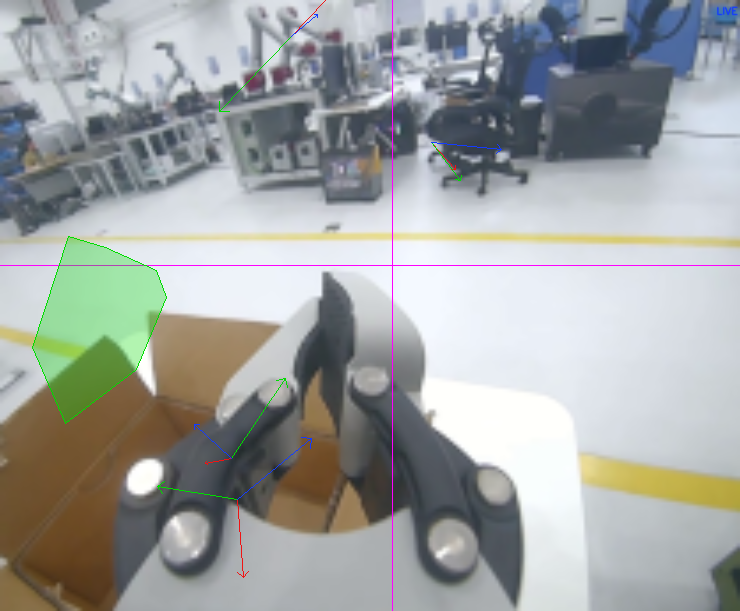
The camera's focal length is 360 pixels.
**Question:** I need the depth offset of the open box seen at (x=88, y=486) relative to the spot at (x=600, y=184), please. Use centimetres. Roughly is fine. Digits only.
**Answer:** -224

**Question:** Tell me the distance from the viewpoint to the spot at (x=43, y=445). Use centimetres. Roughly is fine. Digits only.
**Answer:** 33

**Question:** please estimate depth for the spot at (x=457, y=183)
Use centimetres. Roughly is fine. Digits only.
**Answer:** 299

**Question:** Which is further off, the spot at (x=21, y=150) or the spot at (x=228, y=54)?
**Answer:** spot at (x=228, y=54)

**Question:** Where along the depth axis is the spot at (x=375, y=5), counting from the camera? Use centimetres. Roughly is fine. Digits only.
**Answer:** 543

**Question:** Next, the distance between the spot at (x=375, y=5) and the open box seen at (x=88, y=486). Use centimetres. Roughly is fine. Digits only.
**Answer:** 715

